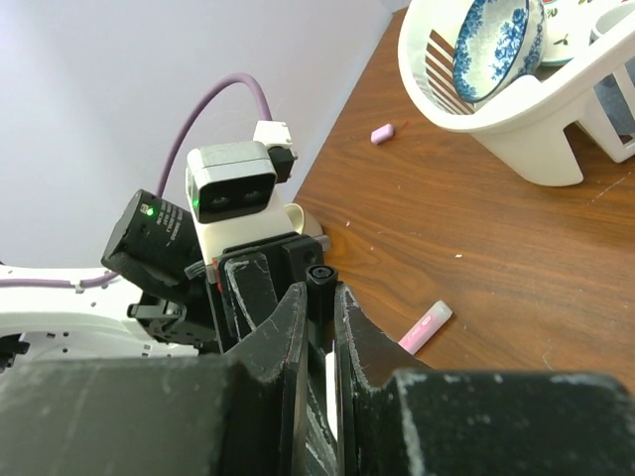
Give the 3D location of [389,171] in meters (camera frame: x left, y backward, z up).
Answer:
(-0.103, -0.629, 0.118)

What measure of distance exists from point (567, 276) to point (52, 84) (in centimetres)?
76.4

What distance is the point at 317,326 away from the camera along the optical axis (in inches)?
5.53

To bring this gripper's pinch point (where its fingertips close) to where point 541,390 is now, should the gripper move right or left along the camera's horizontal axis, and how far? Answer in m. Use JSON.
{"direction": "right", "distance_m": 0.020}

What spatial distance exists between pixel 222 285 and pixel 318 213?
0.532 m

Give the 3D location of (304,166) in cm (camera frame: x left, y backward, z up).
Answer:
(4.7, -85.5, 17.1)

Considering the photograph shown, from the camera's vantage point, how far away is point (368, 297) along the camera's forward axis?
546 millimetres

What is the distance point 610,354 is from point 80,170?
2.526 ft

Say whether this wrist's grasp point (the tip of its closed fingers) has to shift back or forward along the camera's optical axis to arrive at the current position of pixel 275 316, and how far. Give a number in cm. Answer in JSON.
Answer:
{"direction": "back", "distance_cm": 4.3}

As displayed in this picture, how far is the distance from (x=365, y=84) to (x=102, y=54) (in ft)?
1.591

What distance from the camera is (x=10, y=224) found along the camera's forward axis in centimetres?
63.2

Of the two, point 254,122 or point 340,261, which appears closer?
point 340,261

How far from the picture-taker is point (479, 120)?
30.1 centimetres

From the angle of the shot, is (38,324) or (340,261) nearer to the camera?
(38,324)

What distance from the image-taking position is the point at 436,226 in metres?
0.505

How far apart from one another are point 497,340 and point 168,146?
0.637m

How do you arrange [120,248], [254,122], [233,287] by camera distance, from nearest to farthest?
[233,287] → [120,248] → [254,122]

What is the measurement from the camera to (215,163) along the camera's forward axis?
19.2 centimetres

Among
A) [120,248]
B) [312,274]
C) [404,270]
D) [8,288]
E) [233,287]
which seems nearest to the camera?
[312,274]

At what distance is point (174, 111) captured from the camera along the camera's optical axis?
712 millimetres

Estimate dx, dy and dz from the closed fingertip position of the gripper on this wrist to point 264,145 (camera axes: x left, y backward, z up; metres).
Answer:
(0.034, -0.075, 0.075)

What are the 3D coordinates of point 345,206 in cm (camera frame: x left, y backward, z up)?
(-3.5, -67.8, 6.5)

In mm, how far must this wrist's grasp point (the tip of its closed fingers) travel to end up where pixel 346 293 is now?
22

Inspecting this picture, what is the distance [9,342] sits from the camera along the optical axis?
0.402 m

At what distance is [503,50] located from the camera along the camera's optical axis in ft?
1.401

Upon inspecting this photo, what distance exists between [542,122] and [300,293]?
0.267 metres
